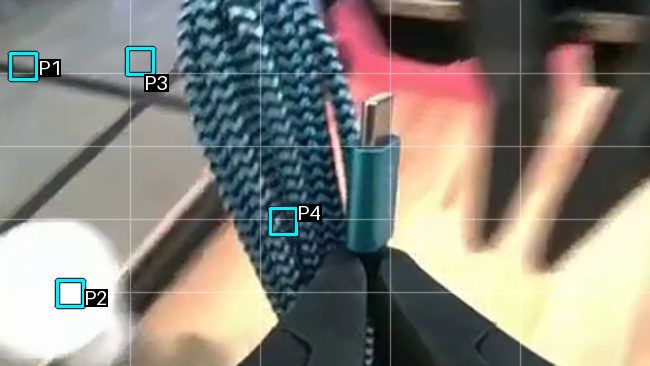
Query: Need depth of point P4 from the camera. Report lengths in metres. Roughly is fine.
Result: Approximately 0.1 m
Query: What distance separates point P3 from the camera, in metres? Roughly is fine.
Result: Approximately 2.4 m
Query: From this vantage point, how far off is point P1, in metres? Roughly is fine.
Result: Approximately 2.6 m
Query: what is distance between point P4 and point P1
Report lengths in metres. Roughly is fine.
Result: Approximately 2.9 m
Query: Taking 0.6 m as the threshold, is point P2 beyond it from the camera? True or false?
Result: False
